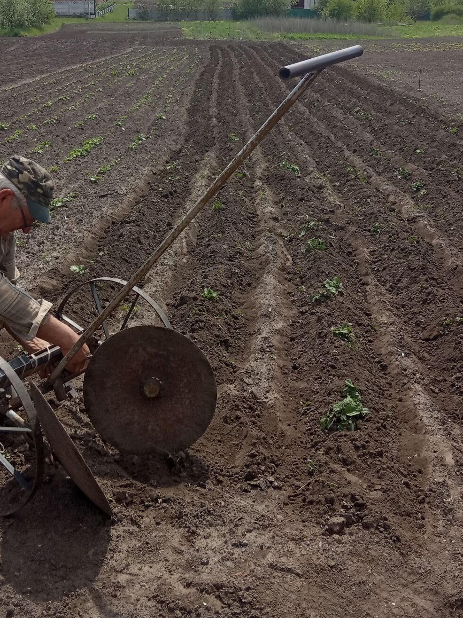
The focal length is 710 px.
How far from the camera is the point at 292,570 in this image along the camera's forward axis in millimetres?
3897

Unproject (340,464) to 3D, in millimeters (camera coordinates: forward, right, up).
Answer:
(4784, 706, -1001)

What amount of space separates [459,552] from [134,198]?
7.73 meters

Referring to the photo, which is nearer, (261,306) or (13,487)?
(13,487)

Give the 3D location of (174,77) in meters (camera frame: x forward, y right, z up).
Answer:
(26.99, -2.23, 9.08)

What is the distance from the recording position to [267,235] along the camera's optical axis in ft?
29.5

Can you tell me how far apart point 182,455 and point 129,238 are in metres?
4.35

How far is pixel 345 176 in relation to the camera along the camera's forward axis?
474 inches

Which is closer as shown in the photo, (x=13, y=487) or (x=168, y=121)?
(x=13, y=487)

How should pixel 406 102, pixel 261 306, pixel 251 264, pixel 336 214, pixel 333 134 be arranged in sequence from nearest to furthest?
pixel 261 306 → pixel 251 264 → pixel 336 214 → pixel 333 134 → pixel 406 102

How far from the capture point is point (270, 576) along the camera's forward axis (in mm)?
3833

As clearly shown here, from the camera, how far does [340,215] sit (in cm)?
987

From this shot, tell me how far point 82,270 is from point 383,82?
20252mm

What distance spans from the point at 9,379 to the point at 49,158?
10309mm

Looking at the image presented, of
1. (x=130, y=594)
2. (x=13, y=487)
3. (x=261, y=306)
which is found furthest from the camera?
(x=261, y=306)

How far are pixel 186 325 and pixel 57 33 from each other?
6073 centimetres

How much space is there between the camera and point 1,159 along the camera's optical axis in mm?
12958

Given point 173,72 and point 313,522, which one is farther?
point 173,72

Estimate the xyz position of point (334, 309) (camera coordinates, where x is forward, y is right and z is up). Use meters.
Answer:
(6.79, 0.97, 0.00)

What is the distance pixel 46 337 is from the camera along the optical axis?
4196mm

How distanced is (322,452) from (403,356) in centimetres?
155

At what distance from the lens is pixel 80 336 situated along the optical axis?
407 cm

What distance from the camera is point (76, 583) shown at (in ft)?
12.2
